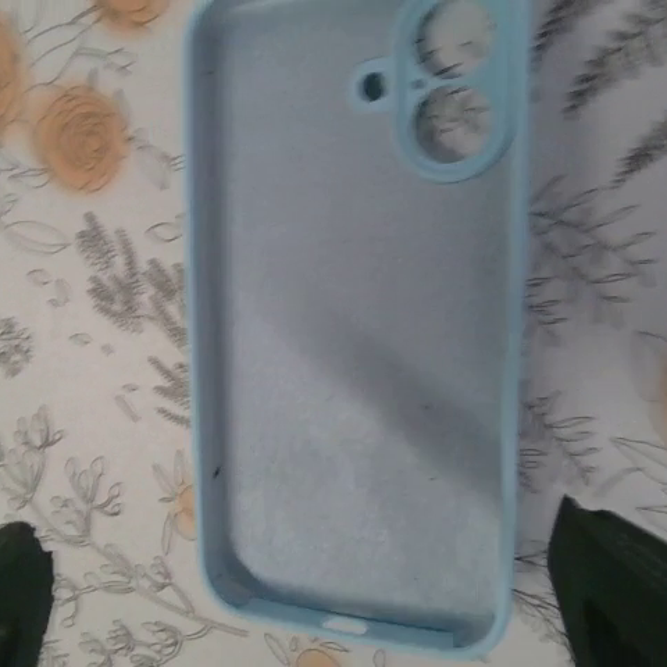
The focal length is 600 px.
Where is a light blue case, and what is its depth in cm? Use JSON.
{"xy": [356, 235], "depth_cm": 14.3}
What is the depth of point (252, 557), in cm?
16.6
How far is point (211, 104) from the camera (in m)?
0.148
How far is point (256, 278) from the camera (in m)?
0.152
